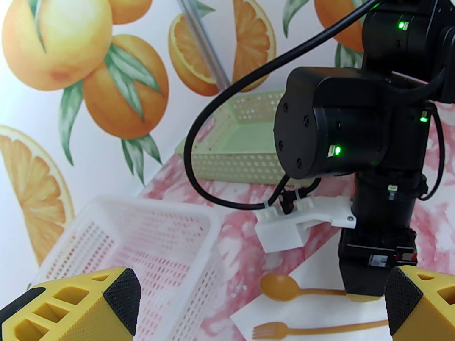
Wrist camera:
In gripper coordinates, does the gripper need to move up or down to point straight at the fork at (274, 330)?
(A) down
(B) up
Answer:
A
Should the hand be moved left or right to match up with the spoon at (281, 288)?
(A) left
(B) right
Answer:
B
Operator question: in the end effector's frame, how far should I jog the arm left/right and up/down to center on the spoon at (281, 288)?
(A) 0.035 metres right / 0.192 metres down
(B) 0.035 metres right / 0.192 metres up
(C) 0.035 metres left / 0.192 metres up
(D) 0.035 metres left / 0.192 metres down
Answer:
A
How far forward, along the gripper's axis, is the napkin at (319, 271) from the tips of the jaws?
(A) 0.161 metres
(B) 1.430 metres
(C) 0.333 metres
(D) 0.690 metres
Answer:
A
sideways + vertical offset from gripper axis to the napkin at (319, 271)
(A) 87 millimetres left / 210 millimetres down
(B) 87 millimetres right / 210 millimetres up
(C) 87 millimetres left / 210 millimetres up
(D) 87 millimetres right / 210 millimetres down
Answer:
D
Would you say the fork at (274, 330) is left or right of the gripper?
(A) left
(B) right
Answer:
B
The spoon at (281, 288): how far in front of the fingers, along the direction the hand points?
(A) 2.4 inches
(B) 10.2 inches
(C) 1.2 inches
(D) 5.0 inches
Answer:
D
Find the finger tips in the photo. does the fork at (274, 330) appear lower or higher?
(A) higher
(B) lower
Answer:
B
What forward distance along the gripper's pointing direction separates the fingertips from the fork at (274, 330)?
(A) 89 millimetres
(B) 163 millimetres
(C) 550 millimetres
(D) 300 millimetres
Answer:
A
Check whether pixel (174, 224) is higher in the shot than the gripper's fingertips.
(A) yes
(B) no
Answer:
A
